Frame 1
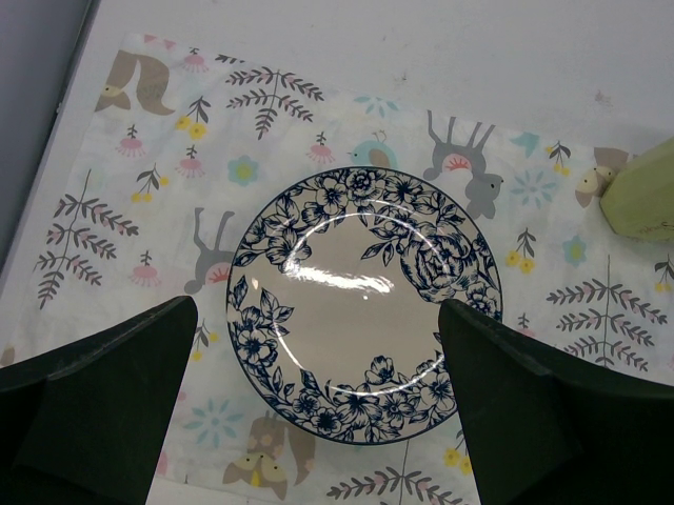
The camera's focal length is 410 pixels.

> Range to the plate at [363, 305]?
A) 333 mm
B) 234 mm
A
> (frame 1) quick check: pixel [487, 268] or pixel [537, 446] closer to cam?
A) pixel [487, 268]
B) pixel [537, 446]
B
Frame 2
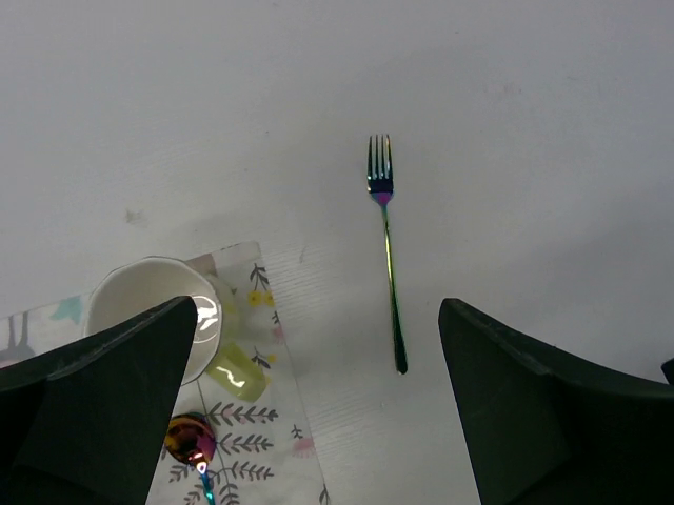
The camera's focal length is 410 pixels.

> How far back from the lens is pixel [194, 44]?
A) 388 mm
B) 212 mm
A
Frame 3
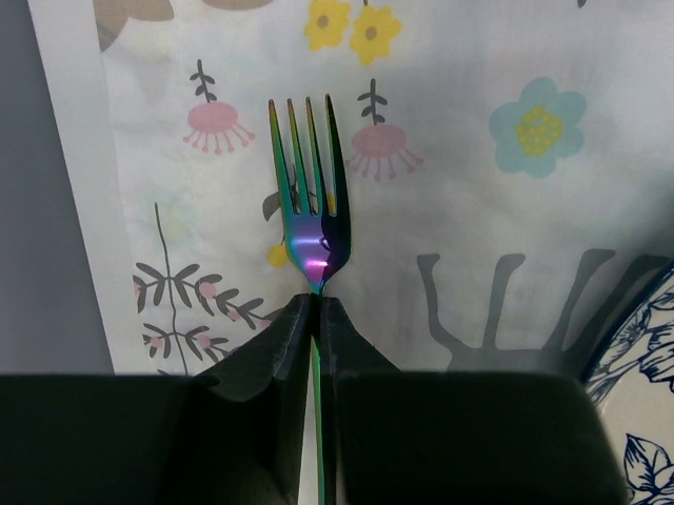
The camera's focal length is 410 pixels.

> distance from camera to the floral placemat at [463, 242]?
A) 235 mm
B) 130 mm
B
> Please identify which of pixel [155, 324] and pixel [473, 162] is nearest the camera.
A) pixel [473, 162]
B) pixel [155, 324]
A
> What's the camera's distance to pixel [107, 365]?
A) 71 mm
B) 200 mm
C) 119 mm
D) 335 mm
B
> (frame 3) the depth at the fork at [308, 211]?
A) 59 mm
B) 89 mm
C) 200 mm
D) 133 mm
D
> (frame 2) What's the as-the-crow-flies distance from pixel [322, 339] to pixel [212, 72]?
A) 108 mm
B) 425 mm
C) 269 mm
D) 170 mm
C
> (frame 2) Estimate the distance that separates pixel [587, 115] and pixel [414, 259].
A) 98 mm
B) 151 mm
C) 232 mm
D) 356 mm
C
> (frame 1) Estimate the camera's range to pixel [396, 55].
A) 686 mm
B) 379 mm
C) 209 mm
B
